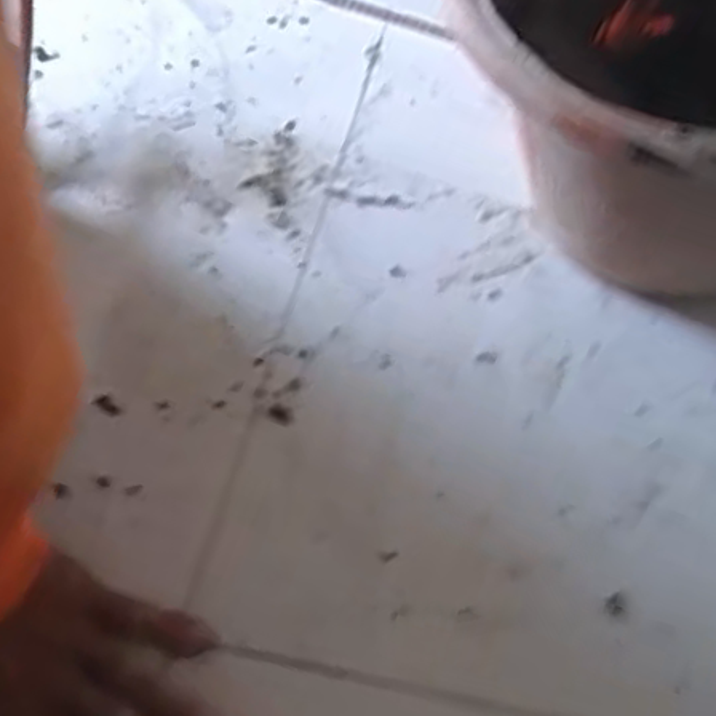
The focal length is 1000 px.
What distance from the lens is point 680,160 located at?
39.1cm

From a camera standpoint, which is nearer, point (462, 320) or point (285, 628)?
point (285, 628)

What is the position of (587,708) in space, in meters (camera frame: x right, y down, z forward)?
(0.097, 0.148, 0.441)

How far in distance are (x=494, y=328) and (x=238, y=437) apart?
153 mm

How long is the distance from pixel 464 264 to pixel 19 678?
316 millimetres

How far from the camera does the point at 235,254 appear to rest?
0.600 m

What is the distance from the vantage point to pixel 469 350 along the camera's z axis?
550 mm

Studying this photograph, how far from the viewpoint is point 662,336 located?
1.791 feet

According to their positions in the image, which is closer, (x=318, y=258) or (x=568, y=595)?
(x=568, y=595)

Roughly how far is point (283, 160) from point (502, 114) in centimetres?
14.9

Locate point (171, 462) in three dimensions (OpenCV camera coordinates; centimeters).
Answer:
(-9.6, 5.3, 52.2)

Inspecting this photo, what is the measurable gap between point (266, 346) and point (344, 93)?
0.729ft

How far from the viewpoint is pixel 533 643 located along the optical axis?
18.01 inches

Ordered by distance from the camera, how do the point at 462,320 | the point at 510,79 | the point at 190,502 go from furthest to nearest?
the point at 462,320 > the point at 190,502 > the point at 510,79

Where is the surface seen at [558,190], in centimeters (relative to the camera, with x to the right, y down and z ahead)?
(10.5, -8.8, 51.7)

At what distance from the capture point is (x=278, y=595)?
0.477 meters

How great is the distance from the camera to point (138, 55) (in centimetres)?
72.2

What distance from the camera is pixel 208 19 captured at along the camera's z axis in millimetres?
747

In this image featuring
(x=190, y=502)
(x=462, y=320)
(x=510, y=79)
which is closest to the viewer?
(x=510, y=79)

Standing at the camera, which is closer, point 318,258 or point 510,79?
point 510,79

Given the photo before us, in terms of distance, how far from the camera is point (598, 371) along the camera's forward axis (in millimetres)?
536

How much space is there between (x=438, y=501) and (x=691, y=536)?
0.391 feet

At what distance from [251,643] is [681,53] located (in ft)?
1.413
